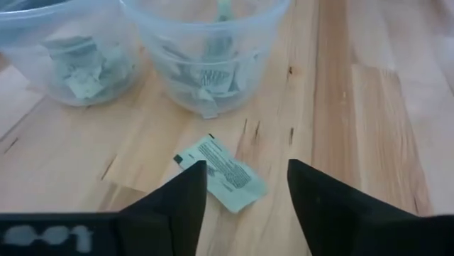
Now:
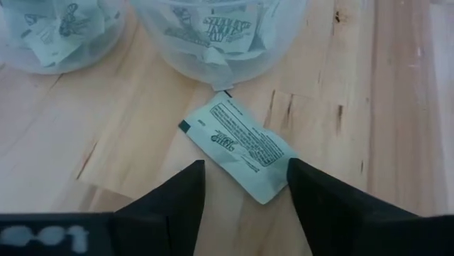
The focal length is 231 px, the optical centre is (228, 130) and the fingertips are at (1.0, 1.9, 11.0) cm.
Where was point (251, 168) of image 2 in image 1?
[227, 189]
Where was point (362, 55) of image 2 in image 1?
[307, 96]
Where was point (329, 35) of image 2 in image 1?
[285, 82]
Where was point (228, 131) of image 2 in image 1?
[211, 163]
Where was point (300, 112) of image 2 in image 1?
[264, 134]
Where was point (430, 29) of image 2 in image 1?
[351, 81]
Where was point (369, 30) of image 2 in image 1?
[311, 79]
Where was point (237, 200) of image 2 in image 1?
[215, 215]
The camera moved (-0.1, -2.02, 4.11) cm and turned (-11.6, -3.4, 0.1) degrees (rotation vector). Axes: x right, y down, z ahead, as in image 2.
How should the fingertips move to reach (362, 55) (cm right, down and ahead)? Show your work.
Match in image 1: (307, 96)
Lens distortion: small
Without the rotation = (307, 96) rotated by (11.6, 3.4, -0.1) degrees = (327, 44)
Parallax in x = 327 - 362 = -35 px
Pixels from centre = 327 - 228 = 99 px
Depth = (focal length * move right - pixels from centre * move ahead) / parallax = (231 * (-0.1) - 99 * 4.11) / (-35) = (-23.1 - 406.89) / (-35) = -429.99 / (-35) = 12.3 cm
Right of the camera = (x - centre x) * depth / focal length = (362 - 228) * 12.3 / 231 = 7.1 cm
Down from the camera = (y - centre y) * depth / focal length = (55 - 130) * 12.3 / 231 = -4.0 cm
Offset = (right, down, depth) - fingertips = (7.1, -4.0, 12.3) - (1.0, 1.9, 11.0) = (6.1, -5.9, 1.3) cm
Would the fingertips close on that exact spot? no
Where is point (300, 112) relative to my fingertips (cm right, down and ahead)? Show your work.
Match in image 1: (264, 134)
Lens distortion: small
Without the rotation = (264, 134) rotated by (11.6, 3.4, -0.1) degrees = (279, 86)
Parallax in y = 86 - 112 = -26 px
Pixels from centre = 86 - 130 = -44 px
Depth = (focal length * move down - pixels from centre * move ahead) / parallax = (231 * (-2.02) - (-44) * 4.11) / (-26) = (-466.62 - (-180.84)) / (-26) = -285.78 / (-26) = 11.0 cm
Right of the camera = (x - centre x) * depth / focal length = (300 - 228) * 11.0 / 231 = 3.4 cm
Down from the camera = (y - centre y) * depth / focal length = (112 - 130) * 11.0 / 231 = -0.9 cm
Offset = (right, down, depth) - fingertips = (3.4, -0.9, 11.0) - (1.0, 1.9, 11.0) = (2.4, -2.8, 0.0) cm
Would the fingertips close on that exact spot? no
